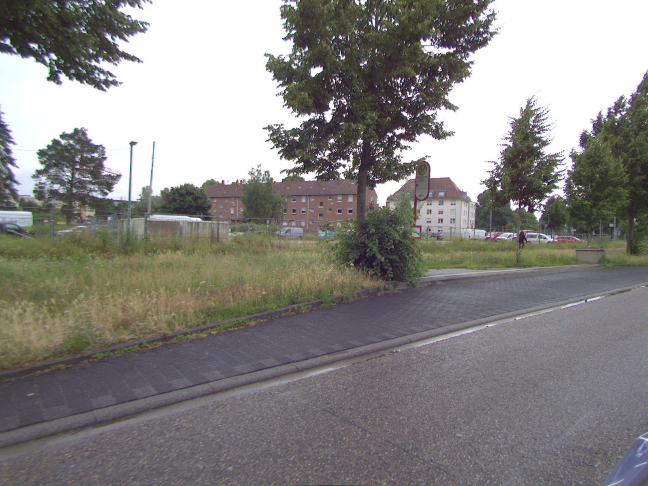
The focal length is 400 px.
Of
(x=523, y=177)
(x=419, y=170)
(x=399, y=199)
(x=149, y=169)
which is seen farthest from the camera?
(x=149, y=169)

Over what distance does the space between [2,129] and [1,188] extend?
8256 millimetres

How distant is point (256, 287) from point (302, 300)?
992mm

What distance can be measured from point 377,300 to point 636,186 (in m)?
28.8

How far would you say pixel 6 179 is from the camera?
59119 mm

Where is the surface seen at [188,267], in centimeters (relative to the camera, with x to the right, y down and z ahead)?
(-309, 54, 926)

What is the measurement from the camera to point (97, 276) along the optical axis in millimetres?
9072

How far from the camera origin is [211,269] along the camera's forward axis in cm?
913

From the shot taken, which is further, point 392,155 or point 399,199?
point 399,199

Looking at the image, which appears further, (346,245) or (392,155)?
(392,155)

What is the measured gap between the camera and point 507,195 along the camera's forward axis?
19702 mm

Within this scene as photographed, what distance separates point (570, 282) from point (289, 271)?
32.2ft

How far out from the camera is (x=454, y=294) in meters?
9.70

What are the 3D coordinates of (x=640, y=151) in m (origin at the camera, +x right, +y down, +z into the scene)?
(21.76, -6.07, 27.27)

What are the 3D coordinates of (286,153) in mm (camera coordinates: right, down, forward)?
(-910, -2117, 9858)

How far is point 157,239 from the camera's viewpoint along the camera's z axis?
18067mm

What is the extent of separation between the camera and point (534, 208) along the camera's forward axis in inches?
723

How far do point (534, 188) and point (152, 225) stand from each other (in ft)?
58.3

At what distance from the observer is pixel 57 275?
353 inches

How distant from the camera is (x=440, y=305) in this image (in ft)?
27.2

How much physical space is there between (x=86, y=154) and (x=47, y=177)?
8851 millimetres

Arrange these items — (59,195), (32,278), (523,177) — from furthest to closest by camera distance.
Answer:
(59,195)
(523,177)
(32,278)

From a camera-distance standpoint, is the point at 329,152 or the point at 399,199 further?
the point at 399,199
